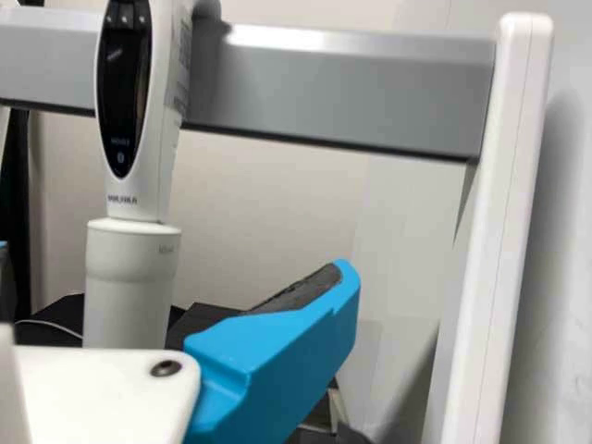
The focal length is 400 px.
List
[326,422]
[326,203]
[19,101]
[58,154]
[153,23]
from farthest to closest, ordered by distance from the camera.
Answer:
[58,154]
[326,203]
[326,422]
[19,101]
[153,23]

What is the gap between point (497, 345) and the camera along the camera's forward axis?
0.497 feet

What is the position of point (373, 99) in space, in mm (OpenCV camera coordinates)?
(33, -53, 173)

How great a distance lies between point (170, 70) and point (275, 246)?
2.262 feet

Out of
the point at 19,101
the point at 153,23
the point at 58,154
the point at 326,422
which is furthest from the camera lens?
the point at 58,154

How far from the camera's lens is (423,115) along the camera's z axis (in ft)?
0.555

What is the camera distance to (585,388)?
154 millimetres

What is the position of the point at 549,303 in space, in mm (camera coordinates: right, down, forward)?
(110, 35, 177)

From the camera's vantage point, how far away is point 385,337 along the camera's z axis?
34.8cm

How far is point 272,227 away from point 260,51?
2.189ft

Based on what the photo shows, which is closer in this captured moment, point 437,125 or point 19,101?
point 437,125

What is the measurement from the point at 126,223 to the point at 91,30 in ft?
0.336

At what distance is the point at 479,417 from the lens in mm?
151

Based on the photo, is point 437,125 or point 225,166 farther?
point 225,166

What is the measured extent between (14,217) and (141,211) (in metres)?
1.093

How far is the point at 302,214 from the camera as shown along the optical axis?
32.30 inches

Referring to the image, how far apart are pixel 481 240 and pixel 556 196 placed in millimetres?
53

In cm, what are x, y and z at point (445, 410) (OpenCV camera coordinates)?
(5.8, 7.2, 15.7)

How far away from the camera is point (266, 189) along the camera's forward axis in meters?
0.828

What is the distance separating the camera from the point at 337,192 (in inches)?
31.48

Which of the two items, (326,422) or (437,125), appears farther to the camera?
(326,422)

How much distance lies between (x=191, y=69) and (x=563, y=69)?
16.9 centimetres

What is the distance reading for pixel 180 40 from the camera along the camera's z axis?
17.5 centimetres
